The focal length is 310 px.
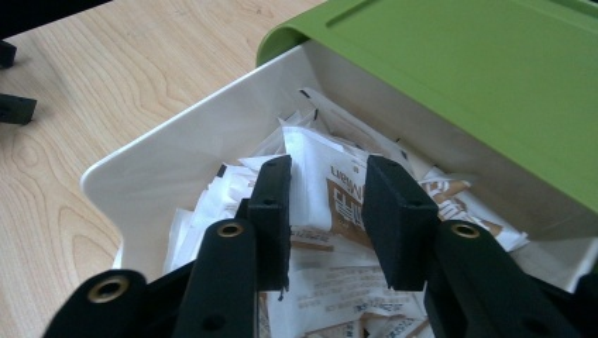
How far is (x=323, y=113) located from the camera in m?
0.179

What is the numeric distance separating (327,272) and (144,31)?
1.162ft

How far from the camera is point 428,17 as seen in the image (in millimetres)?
144

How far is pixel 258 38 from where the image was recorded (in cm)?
34.0

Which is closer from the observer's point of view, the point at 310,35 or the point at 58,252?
the point at 310,35

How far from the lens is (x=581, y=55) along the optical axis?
0.429 ft

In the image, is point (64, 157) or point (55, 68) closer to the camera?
point (64, 157)

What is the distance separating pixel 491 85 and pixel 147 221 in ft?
0.514

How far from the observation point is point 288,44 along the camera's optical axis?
139mm

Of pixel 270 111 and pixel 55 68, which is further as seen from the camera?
pixel 55 68

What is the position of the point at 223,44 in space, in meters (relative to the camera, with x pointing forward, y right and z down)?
(0.333, -0.082, -0.136)

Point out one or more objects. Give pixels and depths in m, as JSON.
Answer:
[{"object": "tray wall", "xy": [175, 145], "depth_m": 0.129}]

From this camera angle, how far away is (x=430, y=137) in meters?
0.138

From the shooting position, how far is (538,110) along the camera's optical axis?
0.110 meters

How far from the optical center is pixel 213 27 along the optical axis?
0.351 m

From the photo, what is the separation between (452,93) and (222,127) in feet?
0.318

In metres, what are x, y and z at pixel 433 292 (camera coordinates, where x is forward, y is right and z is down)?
(0.070, 0.031, 0.028)

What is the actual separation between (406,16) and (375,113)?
47 mm
